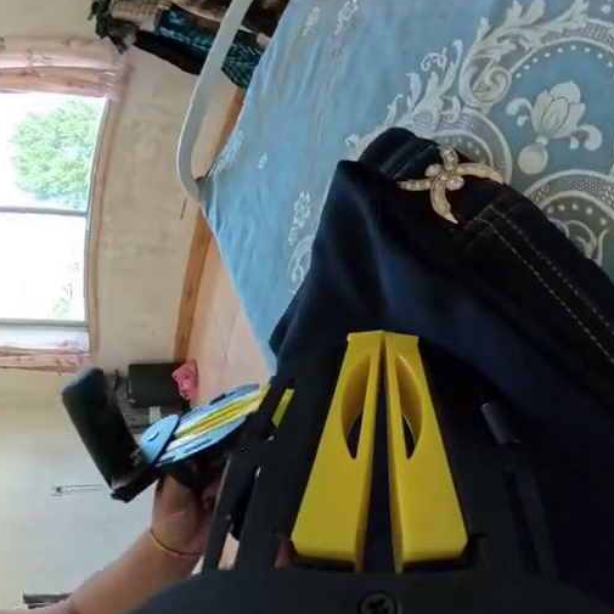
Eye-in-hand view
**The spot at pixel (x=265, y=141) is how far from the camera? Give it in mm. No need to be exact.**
449 millimetres

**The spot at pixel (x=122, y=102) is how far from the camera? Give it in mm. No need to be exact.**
1988 millimetres

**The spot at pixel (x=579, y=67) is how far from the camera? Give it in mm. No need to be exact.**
116 millimetres

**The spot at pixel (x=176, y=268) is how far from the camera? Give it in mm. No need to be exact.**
2943 millimetres

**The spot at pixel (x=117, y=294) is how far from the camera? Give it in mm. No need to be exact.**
2885 millimetres

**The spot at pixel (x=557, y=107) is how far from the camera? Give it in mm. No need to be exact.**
129 millimetres

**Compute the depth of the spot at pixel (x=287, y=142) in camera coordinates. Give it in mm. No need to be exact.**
390 millimetres

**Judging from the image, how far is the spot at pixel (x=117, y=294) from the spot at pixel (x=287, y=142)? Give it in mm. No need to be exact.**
3004 millimetres

